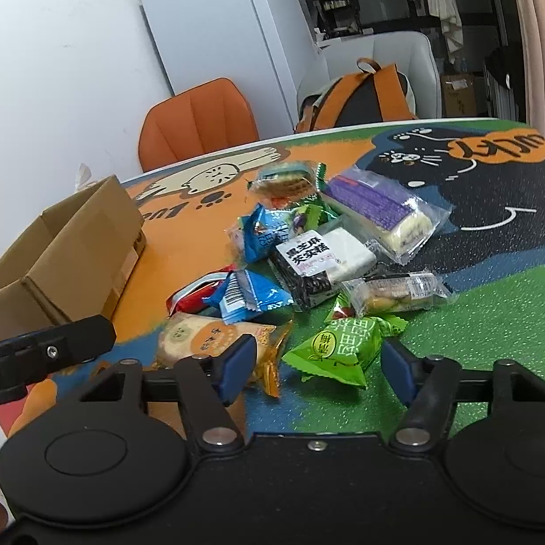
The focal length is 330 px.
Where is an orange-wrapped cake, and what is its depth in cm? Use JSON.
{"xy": [215, 338], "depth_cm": 18.9}
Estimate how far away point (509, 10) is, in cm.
180.8
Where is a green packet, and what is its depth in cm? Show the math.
Pixel: (343, 347)
Edges: (343, 318), (346, 384)
Size in the image = sqrt((346 - 343)^2 + (384 - 318)^2) = 66 px
Physical size ≈ 3.4 cm
Distance = focal length * physical size / size in the image = 330 * 3.4 / 66 = 17.0 cm
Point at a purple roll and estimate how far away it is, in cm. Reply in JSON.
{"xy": [378, 205], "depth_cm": 25.4}
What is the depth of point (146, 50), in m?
1.039
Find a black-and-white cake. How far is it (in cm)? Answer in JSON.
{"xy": [321, 254], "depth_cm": 21.8}
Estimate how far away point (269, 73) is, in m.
1.070
